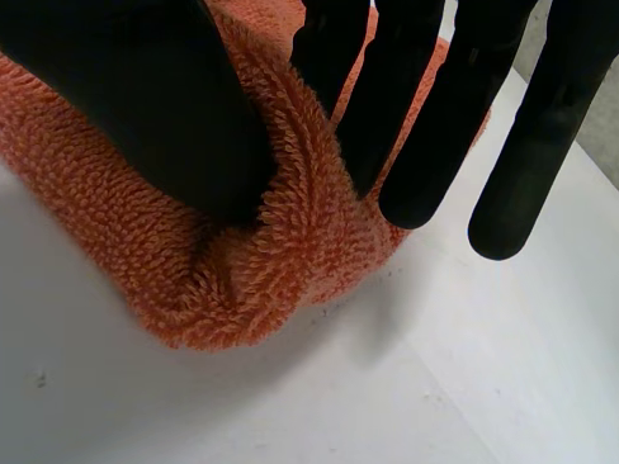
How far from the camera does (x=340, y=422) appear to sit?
129 millimetres

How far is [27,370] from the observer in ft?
0.323

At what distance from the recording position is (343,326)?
0.149 meters

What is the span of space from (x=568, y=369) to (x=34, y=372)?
0.677ft

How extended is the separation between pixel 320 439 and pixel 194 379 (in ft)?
0.114

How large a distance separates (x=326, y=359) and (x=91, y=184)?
0.074 m

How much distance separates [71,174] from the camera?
0.120m

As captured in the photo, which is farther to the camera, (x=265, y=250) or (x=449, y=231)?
(x=449, y=231)

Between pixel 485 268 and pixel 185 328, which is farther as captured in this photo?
pixel 485 268

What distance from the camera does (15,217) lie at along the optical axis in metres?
0.113

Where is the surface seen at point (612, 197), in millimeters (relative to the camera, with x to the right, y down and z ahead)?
(330, -38, 522)

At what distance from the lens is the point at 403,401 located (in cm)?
14.5

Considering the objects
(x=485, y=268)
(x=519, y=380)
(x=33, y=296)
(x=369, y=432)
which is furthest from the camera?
(x=485, y=268)

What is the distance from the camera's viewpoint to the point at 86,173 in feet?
0.394

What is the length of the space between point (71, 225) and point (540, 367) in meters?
0.181

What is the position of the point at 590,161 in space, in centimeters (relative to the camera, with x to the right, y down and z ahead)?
(33.5, -8.4, 57.4)

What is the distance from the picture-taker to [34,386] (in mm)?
98

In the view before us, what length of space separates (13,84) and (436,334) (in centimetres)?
14.4

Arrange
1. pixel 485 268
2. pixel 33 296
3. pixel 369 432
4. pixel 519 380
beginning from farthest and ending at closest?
1. pixel 485 268
2. pixel 519 380
3. pixel 369 432
4. pixel 33 296

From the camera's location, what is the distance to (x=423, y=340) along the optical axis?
16.6 cm

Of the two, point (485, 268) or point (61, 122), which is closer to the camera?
point (61, 122)

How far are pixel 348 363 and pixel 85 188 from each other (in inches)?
3.22

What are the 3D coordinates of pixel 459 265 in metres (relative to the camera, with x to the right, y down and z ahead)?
(0.065, 0.014, 0.211)
